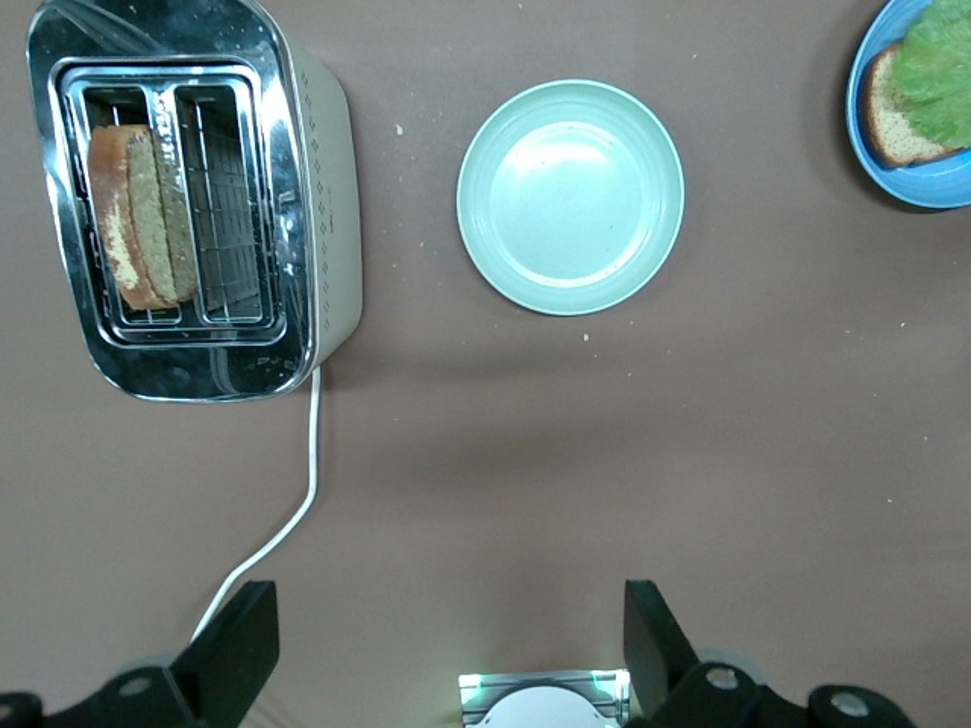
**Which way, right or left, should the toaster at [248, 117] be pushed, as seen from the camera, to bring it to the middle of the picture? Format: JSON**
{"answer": "right"}

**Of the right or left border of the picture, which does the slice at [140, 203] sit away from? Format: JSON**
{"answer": "right"}

